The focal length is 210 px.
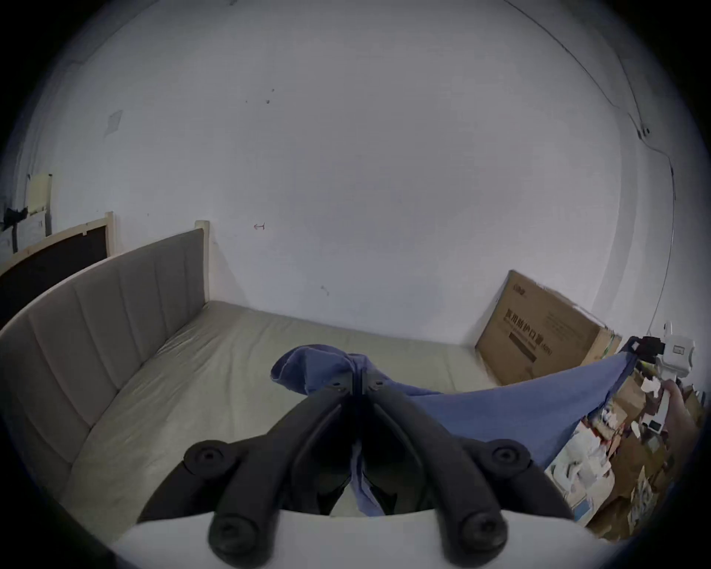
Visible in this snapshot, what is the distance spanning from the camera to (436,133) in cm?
67.8

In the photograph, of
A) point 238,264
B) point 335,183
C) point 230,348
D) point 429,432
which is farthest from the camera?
point 238,264

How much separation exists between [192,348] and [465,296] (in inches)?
47.61

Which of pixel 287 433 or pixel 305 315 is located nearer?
pixel 287 433

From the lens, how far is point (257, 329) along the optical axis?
0.797 meters

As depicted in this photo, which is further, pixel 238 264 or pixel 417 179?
pixel 238 264

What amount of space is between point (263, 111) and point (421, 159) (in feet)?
2.221

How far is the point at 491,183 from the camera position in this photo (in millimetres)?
762

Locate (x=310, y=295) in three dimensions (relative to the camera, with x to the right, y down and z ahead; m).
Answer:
(-0.203, 0.044, 0.926)

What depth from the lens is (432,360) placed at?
0.892 m

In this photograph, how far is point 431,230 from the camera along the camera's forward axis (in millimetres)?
843

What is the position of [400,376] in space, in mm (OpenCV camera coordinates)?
(171, 350, 750)

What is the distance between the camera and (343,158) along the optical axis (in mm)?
715

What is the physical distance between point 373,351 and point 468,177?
862 mm

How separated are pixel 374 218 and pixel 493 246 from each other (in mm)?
605

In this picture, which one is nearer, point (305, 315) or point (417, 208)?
point (417, 208)

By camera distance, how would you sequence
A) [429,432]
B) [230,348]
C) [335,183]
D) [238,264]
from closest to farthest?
[429,432], [230,348], [335,183], [238,264]

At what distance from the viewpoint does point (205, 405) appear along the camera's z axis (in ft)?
1.374

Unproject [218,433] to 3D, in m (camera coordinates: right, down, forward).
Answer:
(-0.342, 0.368, 0.363)

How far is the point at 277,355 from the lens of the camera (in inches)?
27.37

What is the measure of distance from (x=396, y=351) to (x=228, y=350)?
69.1cm

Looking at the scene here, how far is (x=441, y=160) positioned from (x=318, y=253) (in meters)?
0.651

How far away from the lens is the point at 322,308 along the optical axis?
3.128 ft
